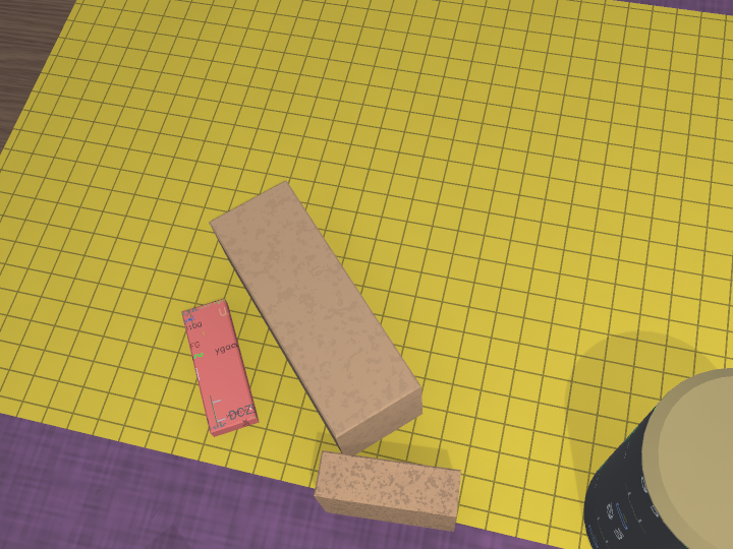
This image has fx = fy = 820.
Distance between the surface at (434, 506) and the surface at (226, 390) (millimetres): 121
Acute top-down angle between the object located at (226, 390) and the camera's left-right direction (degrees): 72
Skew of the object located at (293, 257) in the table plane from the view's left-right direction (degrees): 59
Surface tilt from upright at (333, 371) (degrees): 90
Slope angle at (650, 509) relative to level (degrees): 90
